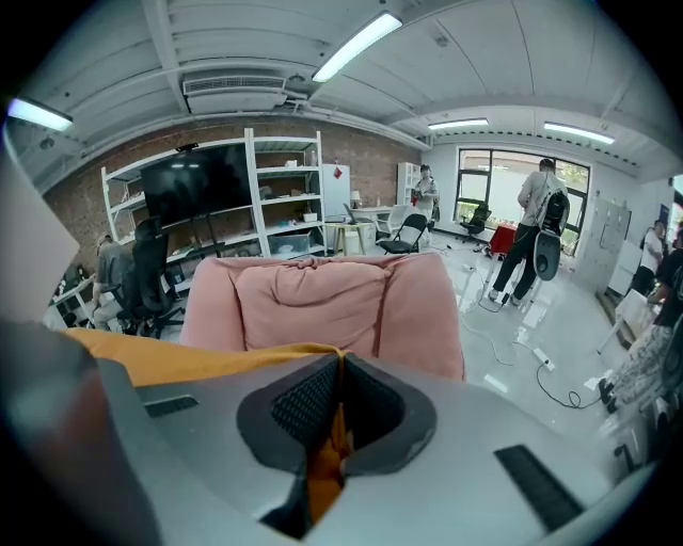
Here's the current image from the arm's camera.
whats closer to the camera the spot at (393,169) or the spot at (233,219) Of the spot at (393,169) and the spot at (233,219), the one in front from the camera's view is the spot at (233,219).
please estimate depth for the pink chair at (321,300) Seen from the camera, the pink chair at (321,300) lies at a depth of 0.35 m.
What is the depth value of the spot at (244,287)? Along the camera's viewing axis, the spot at (244,287) is 0.37 m out.
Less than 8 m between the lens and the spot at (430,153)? Yes.
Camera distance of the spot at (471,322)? In this image, the depth of the spot at (471,322) is roughly 1.29 m.
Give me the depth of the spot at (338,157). The estimated depth of the spot at (338,157) from the camera is 2.83 m.
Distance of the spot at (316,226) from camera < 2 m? No.
